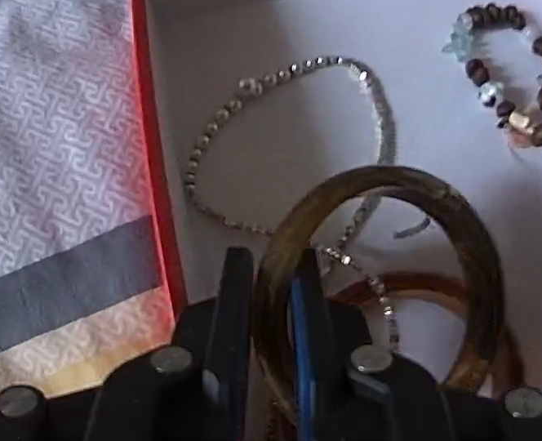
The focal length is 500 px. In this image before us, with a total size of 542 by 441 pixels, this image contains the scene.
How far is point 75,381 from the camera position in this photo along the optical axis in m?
0.143

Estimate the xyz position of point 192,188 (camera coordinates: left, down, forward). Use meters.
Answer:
(0.026, -0.010, 0.166)

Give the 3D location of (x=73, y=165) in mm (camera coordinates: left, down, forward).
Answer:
(70, -18, 167)

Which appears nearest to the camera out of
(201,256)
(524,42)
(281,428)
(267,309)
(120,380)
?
(120,380)

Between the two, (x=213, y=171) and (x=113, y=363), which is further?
(x=213, y=171)

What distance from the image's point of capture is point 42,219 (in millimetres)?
161

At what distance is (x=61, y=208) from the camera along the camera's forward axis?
0.162m

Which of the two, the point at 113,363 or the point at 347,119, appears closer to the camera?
the point at 113,363

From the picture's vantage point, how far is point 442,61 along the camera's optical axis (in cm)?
18.5

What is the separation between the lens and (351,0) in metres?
0.193

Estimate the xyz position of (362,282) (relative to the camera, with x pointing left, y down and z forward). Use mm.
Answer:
(-28, 20, 155)

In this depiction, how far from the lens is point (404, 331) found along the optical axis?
0.152 m

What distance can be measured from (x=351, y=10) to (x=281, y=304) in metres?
0.136

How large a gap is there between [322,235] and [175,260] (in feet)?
0.171

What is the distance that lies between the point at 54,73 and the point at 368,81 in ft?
0.408

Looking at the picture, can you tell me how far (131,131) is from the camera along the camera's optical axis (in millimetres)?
172

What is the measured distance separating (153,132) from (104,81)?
55 mm

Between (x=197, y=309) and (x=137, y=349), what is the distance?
54 mm

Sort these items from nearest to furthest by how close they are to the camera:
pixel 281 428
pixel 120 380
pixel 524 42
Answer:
pixel 120 380 < pixel 281 428 < pixel 524 42

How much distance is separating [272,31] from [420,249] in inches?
4.00

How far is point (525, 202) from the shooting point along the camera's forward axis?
0.548 ft

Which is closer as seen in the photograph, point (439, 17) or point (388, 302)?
point (388, 302)

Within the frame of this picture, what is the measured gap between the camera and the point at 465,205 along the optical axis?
123mm
